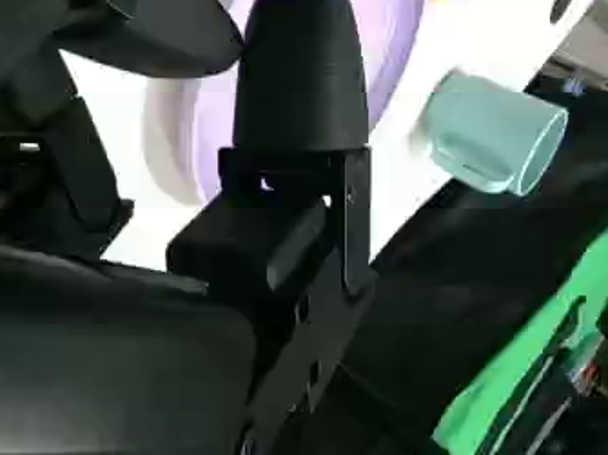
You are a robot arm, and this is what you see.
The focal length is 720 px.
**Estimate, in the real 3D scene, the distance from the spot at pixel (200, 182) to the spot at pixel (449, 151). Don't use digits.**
Thirty centimetres.

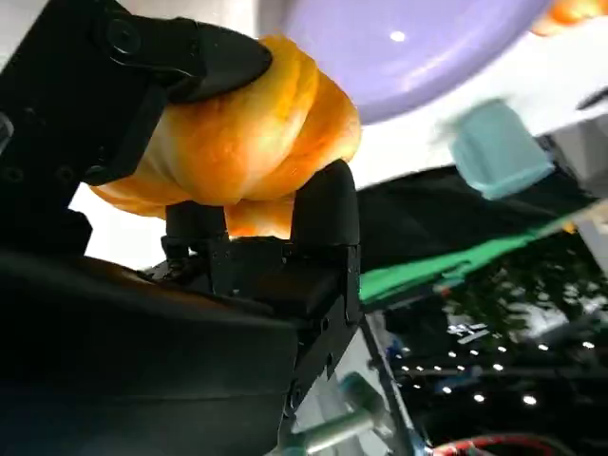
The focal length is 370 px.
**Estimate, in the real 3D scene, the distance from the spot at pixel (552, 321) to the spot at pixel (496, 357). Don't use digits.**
Sixty-six centimetres.

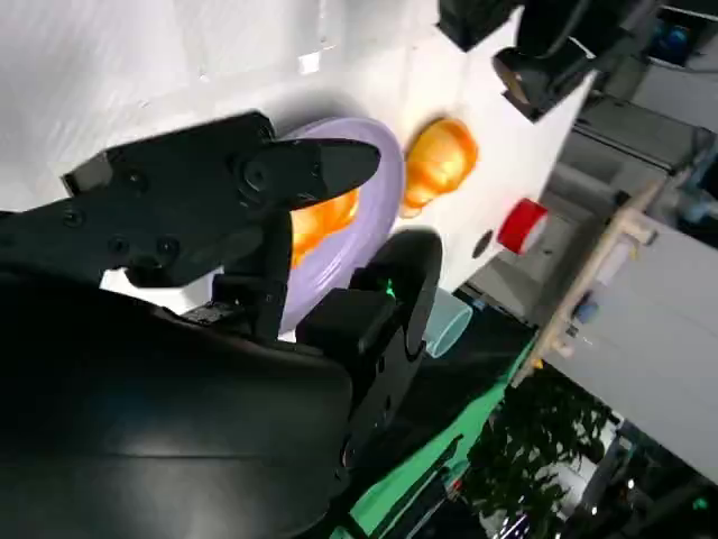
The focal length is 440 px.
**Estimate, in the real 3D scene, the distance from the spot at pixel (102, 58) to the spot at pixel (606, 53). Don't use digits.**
Twenty-three centimetres.

